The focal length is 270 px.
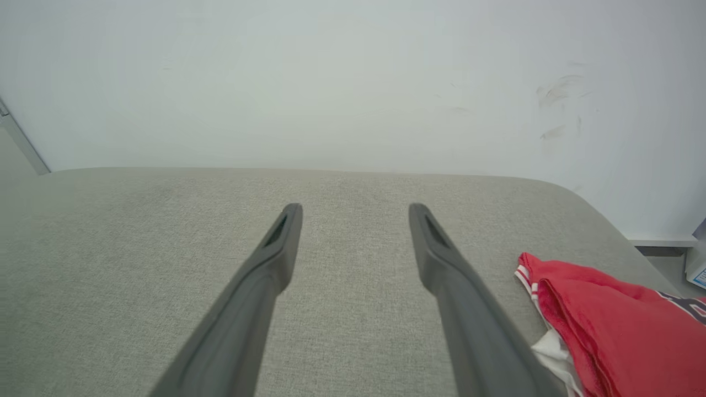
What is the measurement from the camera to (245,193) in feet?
1.40

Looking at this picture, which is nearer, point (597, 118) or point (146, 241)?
point (146, 241)

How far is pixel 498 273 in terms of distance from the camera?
287mm

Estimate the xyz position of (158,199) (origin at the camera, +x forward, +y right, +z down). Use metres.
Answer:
(0.416, -0.303, 0.007)

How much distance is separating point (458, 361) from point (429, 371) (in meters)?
0.18

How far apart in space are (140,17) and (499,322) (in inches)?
30.90

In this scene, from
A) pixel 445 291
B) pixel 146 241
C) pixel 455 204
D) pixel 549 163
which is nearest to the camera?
pixel 445 291

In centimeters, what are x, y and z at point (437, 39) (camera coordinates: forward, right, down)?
(52.0, 16.8, -30.5)

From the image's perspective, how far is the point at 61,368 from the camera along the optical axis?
21.2cm

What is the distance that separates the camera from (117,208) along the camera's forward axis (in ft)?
1.31

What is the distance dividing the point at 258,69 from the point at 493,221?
1.783ft

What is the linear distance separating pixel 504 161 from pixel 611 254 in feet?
1.19

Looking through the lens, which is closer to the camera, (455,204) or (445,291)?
(445,291)

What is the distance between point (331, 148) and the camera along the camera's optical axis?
661mm

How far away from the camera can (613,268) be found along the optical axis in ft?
0.98

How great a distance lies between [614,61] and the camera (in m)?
0.50

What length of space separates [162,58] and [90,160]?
43.1 cm

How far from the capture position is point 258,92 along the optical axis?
60.5 centimetres

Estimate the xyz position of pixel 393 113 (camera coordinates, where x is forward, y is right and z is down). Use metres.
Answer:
(0.605, 0.095, -0.183)

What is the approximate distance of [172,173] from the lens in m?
0.51

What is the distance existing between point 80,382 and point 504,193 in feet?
1.77

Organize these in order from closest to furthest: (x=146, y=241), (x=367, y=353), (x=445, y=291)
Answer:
(x=445, y=291) → (x=367, y=353) → (x=146, y=241)

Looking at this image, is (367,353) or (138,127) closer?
(367,353)
